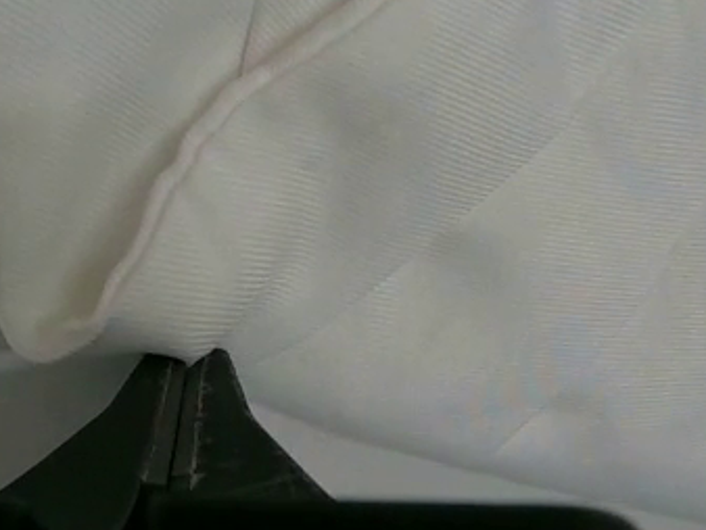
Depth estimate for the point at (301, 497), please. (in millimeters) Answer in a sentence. The estimated depth of the point at (301, 497) from the camera is 80 mm.
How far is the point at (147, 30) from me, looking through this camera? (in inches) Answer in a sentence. The range from the camera to the point at (147, 30) is 5 in.
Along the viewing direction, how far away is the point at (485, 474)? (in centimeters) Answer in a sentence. The point at (485, 474) sits 19 cm from the camera.
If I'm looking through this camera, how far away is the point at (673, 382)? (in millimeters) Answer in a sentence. The point at (673, 382) sits 205 mm from the camera.
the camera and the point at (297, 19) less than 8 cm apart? nope
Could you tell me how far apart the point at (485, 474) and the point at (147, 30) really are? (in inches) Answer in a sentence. From the point at (485, 474) to the point at (147, 30) it is 5 in.
